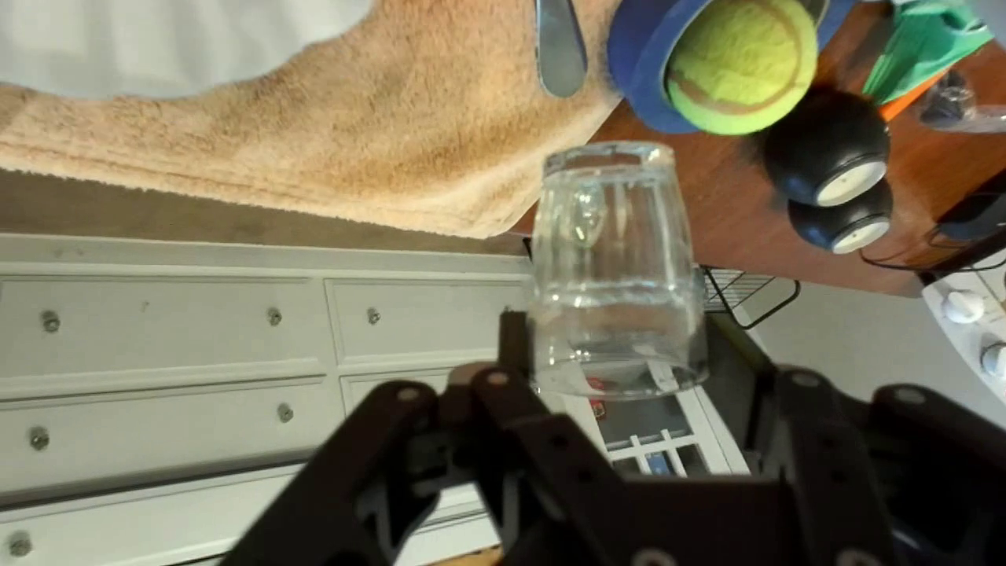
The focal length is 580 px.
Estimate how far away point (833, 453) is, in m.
0.093
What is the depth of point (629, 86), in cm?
25.9
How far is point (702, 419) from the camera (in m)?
1.921
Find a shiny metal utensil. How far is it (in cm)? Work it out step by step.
Pixel: (560, 49)
Opposite edges: (536, 48), (585, 48)
Apparent span = 585 - 536 = 49 px
Real span: about 2.3 cm
Depth = focal length * real span / apparent span = 580 * 2.3 / 49 = 27.2 cm
